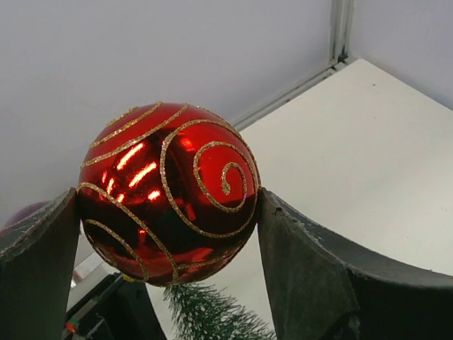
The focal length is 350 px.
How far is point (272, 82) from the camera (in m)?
0.78
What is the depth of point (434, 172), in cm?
56.3
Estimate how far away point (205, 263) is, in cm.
12.6
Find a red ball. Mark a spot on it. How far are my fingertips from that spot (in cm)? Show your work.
Where the fingertips would meet: pixel (171, 198), depth ≈ 14.9 cm
Red ball: pixel (169, 183), depth ≈ 11.6 cm
Ahead = object depth − fingertip depth = 11.6 − 14.9 = -3.3 cm
Right of the fingertips ≈ 0.0 cm
Down from the fingertips ≈ -0.9 cm
Distance = √(ahead² + right² + down²) = √((-3.3)² + 0.0² + (-0.9)²) = 3.4 cm
